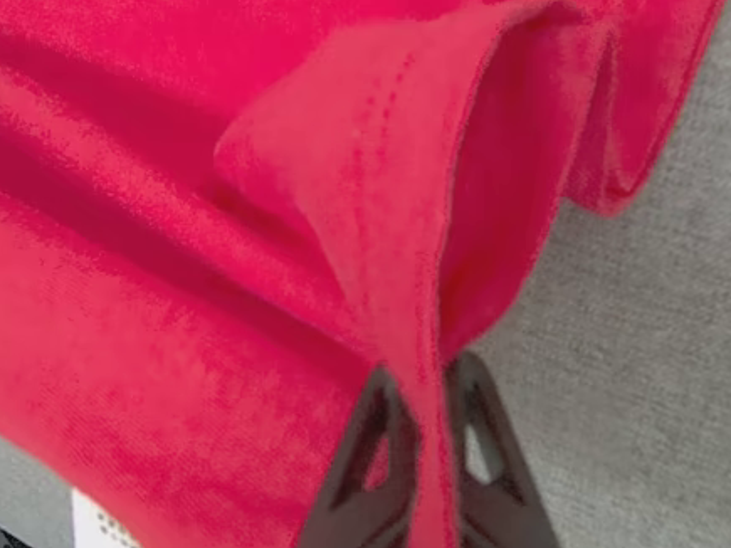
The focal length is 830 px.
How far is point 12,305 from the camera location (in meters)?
0.165

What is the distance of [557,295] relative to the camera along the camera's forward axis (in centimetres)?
13.4

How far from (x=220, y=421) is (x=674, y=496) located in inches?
3.02

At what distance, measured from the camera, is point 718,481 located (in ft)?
0.418

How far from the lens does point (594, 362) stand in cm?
13.3

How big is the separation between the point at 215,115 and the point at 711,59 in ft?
0.284

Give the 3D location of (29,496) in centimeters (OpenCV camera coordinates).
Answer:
(-8.0, 5.3, 20.5)

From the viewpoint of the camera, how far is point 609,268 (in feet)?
0.426

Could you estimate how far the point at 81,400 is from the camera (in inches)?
6.31

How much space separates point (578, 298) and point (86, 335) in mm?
91

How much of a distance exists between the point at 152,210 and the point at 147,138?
0.015 meters

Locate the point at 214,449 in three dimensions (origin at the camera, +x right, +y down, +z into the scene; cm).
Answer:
(-2.6, 3.0, 14.8)

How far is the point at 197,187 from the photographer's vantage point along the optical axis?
156 millimetres

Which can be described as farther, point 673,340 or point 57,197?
point 57,197

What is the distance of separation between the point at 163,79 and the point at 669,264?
9.8 centimetres

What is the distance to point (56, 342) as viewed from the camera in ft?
0.532

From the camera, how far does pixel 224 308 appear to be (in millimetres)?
159

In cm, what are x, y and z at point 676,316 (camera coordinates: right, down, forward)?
(4.8, 0.7, 12.6)

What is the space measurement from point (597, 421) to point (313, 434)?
0.153ft
